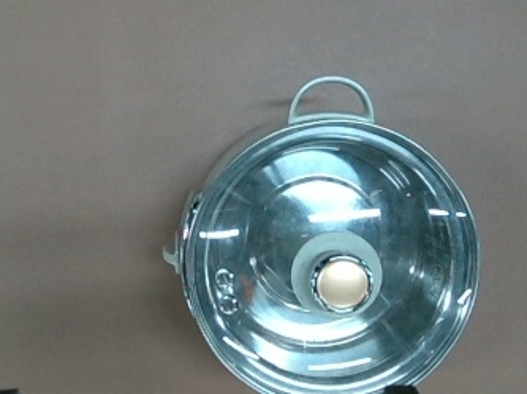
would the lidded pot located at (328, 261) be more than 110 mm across yes
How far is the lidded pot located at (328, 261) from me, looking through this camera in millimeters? 454 mm
